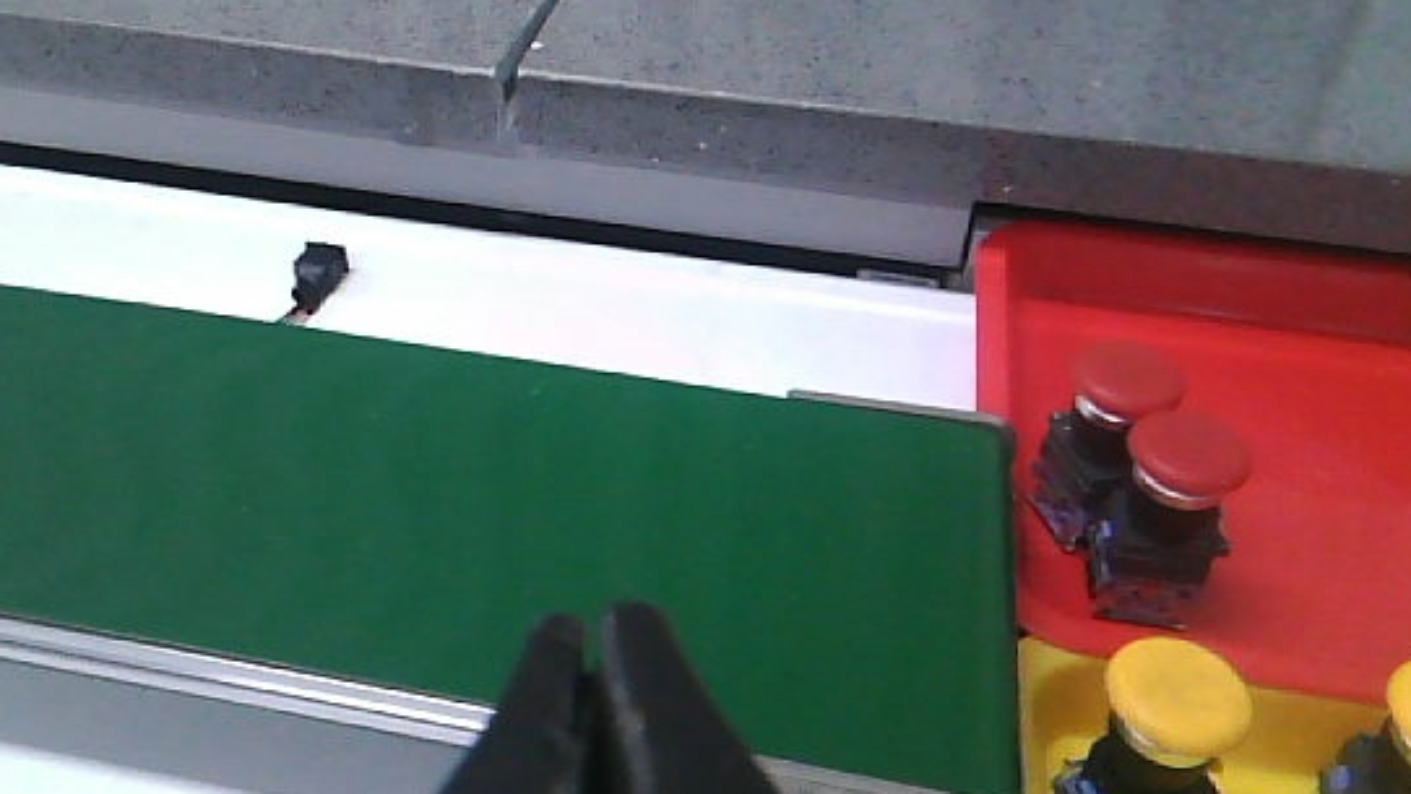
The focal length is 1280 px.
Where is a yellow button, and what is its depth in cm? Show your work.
Position in the image: (1178, 696)
Edge pixels: (1110, 701), (1250, 701)
Apparent size = 1250 - 1110 = 140 px
Real size ≈ 3.6 cm
Depth = focal length × real size / apparent size = 1280 × 3.6 / 140 = 32.9 cm
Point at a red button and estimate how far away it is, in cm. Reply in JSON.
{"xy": [1125, 378], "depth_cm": 45.0}
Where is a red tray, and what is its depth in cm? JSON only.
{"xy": [1300, 344], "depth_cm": 58.4}
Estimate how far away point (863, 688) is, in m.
0.36
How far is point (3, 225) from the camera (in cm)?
67.3
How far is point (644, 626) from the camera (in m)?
0.11
